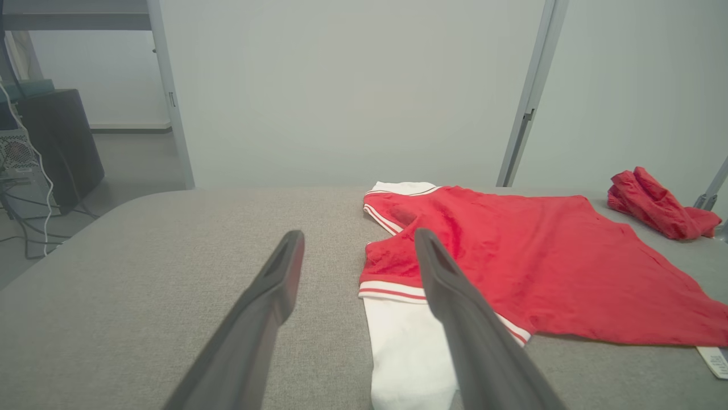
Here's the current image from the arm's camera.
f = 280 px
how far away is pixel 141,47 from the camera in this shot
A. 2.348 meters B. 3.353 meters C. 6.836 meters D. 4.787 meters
A. 2.348 meters
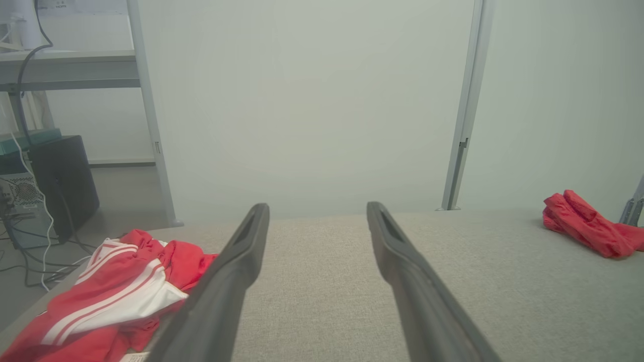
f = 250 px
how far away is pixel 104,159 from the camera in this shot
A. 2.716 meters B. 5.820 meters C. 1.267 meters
A. 2.716 meters
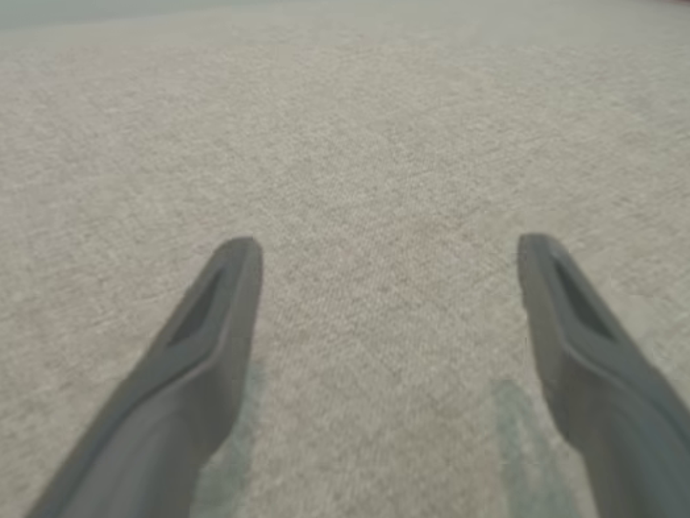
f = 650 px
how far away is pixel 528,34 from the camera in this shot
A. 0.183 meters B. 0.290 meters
B. 0.290 meters
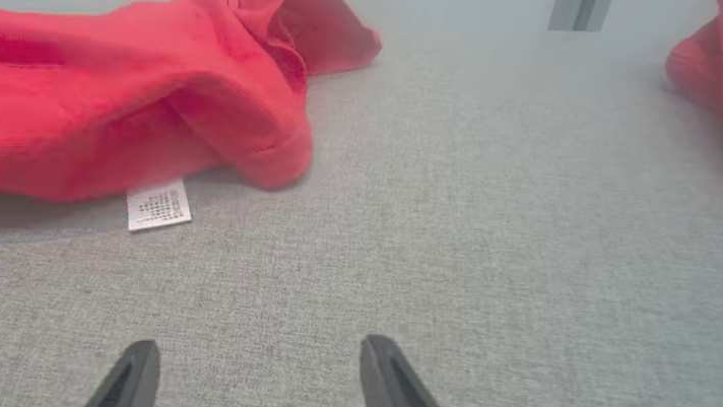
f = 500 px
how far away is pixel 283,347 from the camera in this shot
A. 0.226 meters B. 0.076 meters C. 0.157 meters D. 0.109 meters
C. 0.157 meters
